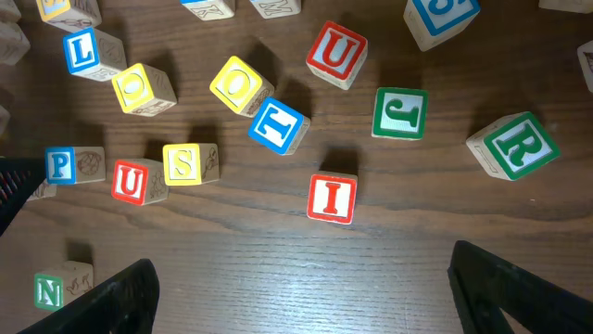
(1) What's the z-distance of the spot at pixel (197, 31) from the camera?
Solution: The spot at pixel (197, 31) is at a depth of 24.2 centimetres.
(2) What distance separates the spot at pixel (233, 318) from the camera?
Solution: The camera is separated from the spot at pixel (233, 318) by 25.0 centimetres.
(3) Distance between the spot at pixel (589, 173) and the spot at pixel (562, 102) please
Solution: The direct distance between the spot at pixel (589, 173) and the spot at pixel (562, 102) works out to 4.8 centimetres.
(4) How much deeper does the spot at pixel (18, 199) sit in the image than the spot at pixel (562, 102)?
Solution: Measured from the camera, the spot at pixel (18, 199) sits behind the spot at pixel (562, 102) by 4.2 centimetres.
